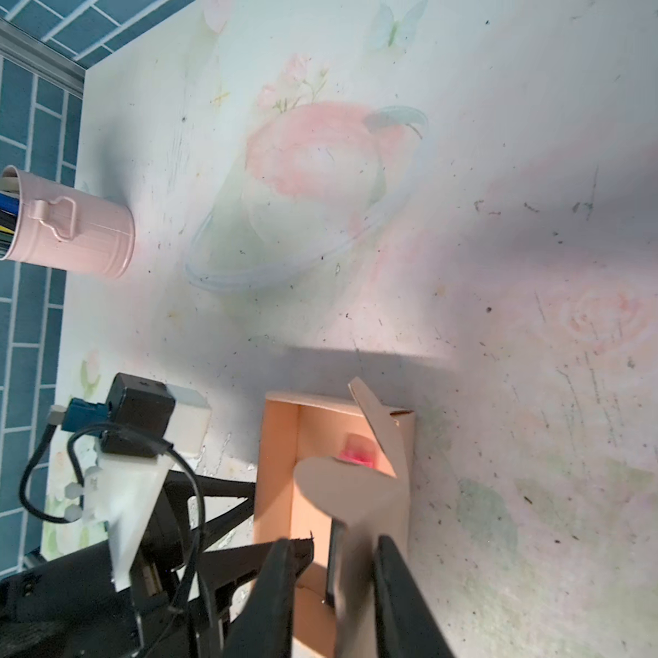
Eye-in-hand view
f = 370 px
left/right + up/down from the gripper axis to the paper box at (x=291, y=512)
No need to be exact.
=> Go 1 inch left and 6 inches down.
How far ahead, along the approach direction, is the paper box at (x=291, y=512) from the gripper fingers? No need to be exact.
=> 5 inches.
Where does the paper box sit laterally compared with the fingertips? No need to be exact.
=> 1 inch to the left.
